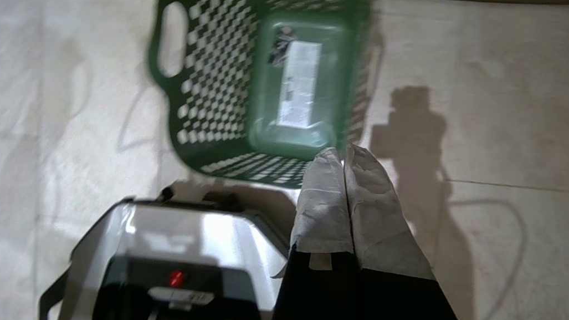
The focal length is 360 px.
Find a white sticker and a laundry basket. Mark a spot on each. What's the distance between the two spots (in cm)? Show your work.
White sticker: pixel (304, 50), depth ~ 80.4 cm
Laundry basket: pixel (260, 91), depth ~ 81.3 cm
Offset across the image ~ 13.4 cm
Depth offset = 81.3 - 80.4 = 0.9 cm
Distance = sqrt(offset across the image**2 + depth offset**2) = sqrt(13.4**2 + 0.9**2) = 13.4 cm
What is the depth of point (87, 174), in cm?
89.5
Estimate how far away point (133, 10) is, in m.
0.852
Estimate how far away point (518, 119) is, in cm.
76.3
